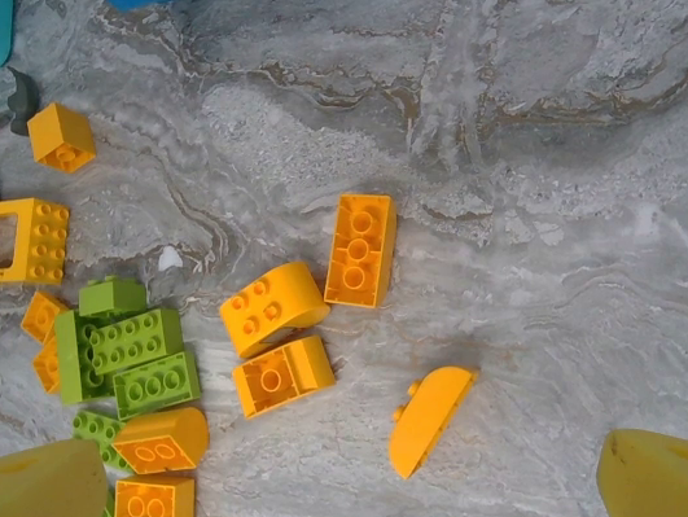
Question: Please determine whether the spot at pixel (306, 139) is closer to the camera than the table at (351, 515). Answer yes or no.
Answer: No

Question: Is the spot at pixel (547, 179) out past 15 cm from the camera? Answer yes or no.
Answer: Yes

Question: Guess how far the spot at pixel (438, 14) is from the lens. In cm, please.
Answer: 31.8

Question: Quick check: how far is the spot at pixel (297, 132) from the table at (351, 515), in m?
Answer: 0.242

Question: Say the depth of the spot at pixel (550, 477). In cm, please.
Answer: 25.3

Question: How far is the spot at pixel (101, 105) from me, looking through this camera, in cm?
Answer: 42.0

